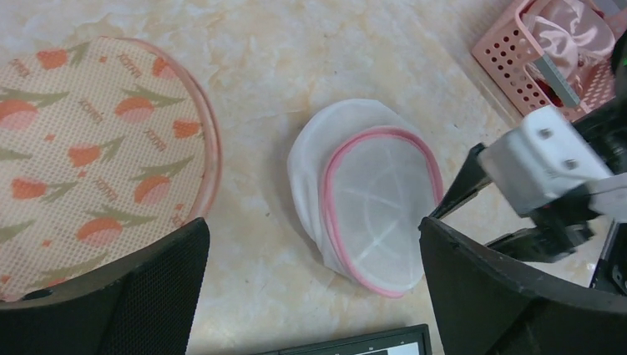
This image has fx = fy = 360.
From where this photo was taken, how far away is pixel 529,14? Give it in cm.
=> about 58.0 centimeters
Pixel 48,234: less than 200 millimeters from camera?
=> no
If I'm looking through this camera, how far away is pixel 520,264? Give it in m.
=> about 0.095 meters
